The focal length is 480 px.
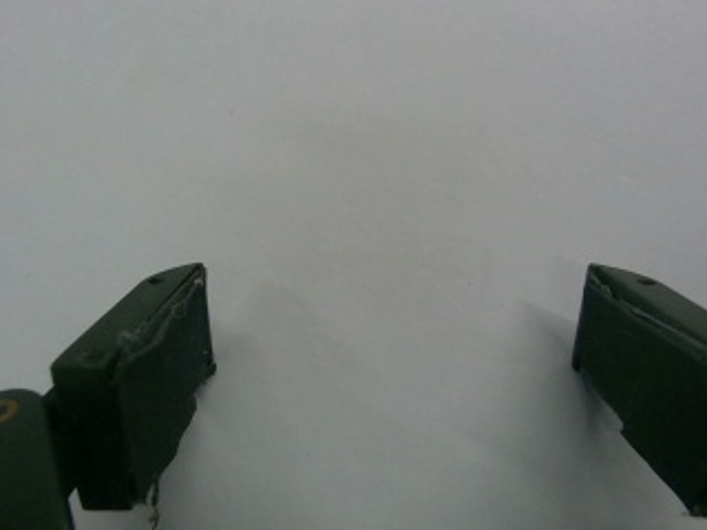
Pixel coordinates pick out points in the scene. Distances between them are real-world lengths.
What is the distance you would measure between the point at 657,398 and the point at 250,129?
0.378ft

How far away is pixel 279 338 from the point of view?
0.353 ft

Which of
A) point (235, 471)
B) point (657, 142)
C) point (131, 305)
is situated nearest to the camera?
point (131, 305)

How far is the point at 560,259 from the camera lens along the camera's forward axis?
0.118 meters

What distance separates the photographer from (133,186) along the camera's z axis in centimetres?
12.7

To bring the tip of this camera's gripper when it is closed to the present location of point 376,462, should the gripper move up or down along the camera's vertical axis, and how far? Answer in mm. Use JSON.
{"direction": "down", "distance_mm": 33}

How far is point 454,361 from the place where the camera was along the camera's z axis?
0.106m

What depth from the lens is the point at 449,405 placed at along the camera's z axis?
0.333ft

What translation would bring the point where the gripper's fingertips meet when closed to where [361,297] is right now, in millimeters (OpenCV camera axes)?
(-7, 1, 0)

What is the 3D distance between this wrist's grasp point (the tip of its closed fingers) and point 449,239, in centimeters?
2.1

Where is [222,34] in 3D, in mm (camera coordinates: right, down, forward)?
(-43, -75, 156)

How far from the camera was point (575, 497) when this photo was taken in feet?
0.307

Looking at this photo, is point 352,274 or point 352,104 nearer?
point 352,274

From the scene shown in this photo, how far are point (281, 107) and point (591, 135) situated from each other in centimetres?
9.0

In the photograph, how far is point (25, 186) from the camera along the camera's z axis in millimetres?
128

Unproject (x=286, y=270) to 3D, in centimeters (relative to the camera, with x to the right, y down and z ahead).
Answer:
(-1.6, 0.1, 11.6)

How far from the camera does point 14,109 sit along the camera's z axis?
0.141 meters

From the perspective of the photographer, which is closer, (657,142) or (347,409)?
(347,409)

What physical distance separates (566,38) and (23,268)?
0.175 meters

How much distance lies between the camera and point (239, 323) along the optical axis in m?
0.109

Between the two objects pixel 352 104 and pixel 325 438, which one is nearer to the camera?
pixel 325 438

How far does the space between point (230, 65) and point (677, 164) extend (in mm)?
134

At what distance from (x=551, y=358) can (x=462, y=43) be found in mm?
106

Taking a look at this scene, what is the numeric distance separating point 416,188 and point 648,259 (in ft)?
0.196

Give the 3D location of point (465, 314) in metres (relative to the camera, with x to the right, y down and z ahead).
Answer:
(0.026, 0.011, 0.111)

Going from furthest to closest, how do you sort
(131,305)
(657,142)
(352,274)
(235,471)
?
(657,142)
(352,274)
(235,471)
(131,305)

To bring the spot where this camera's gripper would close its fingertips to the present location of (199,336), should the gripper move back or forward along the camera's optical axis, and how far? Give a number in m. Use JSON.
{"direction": "back", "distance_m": 0.028}
